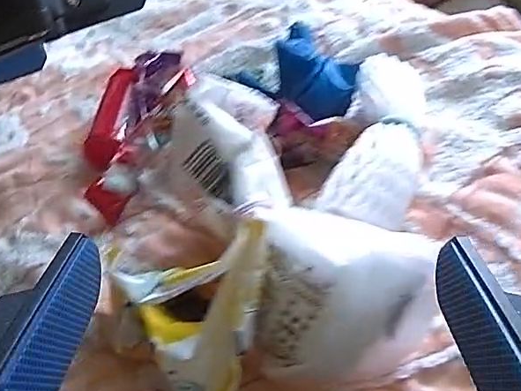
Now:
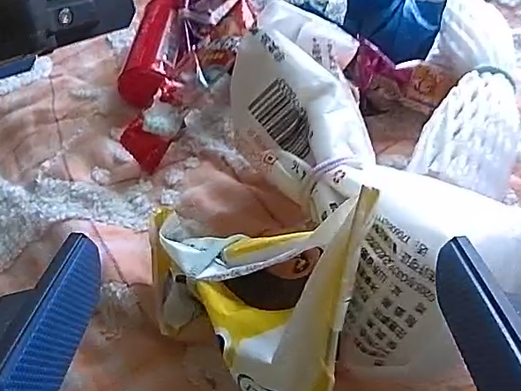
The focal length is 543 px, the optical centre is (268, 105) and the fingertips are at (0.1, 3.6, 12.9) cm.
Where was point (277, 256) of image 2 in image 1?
[198, 280]
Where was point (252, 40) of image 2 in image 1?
[184, 108]
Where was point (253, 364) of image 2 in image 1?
[177, 362]
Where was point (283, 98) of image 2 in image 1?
[210, 155]
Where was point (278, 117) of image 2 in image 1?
[207, 171]
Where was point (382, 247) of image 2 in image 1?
[280, 268]
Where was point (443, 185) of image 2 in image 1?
[340, 219]
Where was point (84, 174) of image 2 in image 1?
[56, 227]
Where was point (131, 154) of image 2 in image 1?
[96, 209]
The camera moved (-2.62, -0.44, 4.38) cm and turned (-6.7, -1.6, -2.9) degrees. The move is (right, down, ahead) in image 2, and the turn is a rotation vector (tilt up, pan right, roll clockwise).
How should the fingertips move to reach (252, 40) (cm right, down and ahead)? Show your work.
Match in image 1: (184, 108)
Lens distortion: small
With the camera's turn undone = (184, 108) rotated by (6.7, 1.6, 2.9) degrees = (201, 40)
Disparity in x = 201 - 252 = -51 px
Pixels from centre = 201 - 268 = -67 px
Depth = (focal length * move right - pixels from centre * move ahead) / disparity = (543 * (-2.62) - (-67) * 4.38) / (-51) = (-1422.66 - (-293.46)) / (-51) = -1129.2 / (-51) = 22.1 cm
Right of the camera = (x - centre x) * depth / focal length = (252 - 268) * 22.1 / 543 = -0.7 cm
Down from the camera = (y - centre y) * depth / focal length = (40 - 105) * 22.1 / 543 = -2.6 cm
From the fingertips = (right, down, depth) - fingertips = (-0.7, -2.6, 22.1) - (0.1, 3.6, 12.9) = (-0.8, -6.2, 9.2) cm
Is that point where the fingertips would close? no
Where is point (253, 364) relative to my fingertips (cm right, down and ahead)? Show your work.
Match in image 1: (177, 362)
Lens distortion: too large to triangulate
Depth by eye: about 13.5 cm
Right of the camera: about -0.4 cm
Down from the camera: about 7.0 cm
From the fingertips = (right, down, depth) - fingertips = (-0.4, 7.0, 13.5) - (0.1, 3.6, 12.9) = (-0.5, 3.4, 0.6) cm
Is that point where the fingertips would close? no
